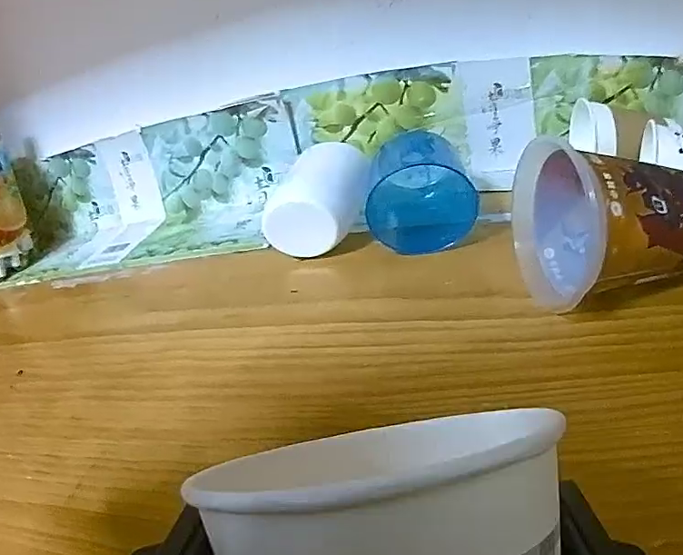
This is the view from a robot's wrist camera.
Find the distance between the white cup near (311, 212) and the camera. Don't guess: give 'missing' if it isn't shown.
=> 371 millimeters
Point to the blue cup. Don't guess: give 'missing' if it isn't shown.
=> (422, 206)
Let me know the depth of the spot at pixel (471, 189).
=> 341 millimeters
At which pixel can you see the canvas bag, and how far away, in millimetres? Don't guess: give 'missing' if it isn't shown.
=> missing
